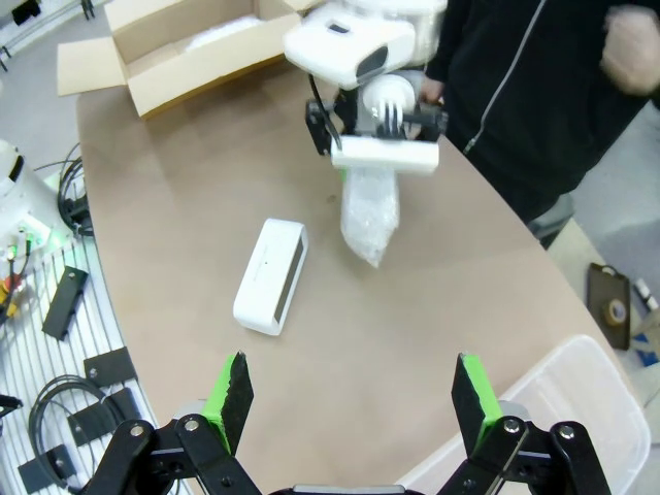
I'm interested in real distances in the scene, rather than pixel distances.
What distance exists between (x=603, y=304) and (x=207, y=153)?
1.756 metres

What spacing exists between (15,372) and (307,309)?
65.2cm

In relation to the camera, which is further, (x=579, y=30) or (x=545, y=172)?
(x=545, y=172)

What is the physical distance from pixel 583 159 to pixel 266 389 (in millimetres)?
603

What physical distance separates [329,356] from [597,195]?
2.049m

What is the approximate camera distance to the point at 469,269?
504 mm

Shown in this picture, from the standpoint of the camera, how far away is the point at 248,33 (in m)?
0.583

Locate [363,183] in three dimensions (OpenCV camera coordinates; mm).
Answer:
(33, -73, 371)

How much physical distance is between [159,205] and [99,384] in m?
0.334

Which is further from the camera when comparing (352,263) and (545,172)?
(545,172)

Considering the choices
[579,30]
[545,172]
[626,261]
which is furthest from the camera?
[626,261]

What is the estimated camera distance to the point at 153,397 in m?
0.424

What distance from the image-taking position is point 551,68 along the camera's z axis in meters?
0.431

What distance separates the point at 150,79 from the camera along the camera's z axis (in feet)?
1.750

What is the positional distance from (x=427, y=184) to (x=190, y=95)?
0.478m

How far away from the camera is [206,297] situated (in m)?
0.485

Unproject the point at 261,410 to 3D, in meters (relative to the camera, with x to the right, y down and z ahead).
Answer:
(-0.083, 0.188, 0.423)

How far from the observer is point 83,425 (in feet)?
1.681

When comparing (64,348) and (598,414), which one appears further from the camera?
(64,348)

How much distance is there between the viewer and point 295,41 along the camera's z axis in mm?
239

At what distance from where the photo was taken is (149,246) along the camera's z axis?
0.517m

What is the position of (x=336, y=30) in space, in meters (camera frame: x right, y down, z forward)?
(0.005, -0.165, 0.241)

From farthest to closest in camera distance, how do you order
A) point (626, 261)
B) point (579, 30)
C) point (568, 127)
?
point (626, 261) > point (568, 127) > point (579, 30)
